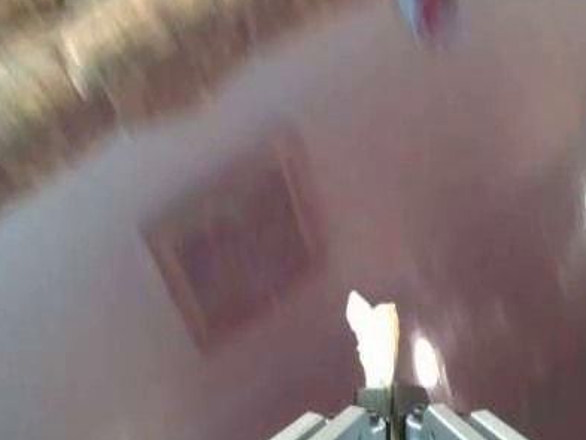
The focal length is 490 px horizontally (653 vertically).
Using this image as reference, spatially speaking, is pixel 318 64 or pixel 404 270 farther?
pixel 318 64

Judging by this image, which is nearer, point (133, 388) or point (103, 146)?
point (133, 388)

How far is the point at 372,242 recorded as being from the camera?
1.117ft

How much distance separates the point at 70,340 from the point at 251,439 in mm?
190

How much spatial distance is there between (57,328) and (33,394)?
0.05m

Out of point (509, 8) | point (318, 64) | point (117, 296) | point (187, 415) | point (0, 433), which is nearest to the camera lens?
point (187, 415)

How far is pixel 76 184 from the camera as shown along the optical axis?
0.58 m

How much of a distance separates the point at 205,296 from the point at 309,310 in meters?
0.09

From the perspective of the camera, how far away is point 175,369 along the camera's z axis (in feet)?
1.09

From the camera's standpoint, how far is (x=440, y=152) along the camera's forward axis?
1.241 feet

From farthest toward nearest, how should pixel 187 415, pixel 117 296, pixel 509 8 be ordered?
1. pixel 509 8
2. pixel 117 296
3. pixel 187 415

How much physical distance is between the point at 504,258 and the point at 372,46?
30.8 centimetres

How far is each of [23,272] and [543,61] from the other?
0.50 meters

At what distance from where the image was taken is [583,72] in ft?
1.24

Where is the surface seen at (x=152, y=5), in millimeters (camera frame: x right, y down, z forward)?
(-313, -366, 1164)

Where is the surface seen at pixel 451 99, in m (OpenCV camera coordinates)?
(0.142, -0.081, 0.421)

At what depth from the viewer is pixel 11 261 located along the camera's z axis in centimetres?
51.3

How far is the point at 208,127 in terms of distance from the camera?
0.56 meters

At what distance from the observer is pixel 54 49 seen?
1228mm

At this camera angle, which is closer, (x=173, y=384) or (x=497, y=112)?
(x=173, y=384)

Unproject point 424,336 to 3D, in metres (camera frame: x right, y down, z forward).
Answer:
(0.076, 0.050, 0.272)

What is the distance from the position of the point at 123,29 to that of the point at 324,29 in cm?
67.3

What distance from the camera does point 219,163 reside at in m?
0.49
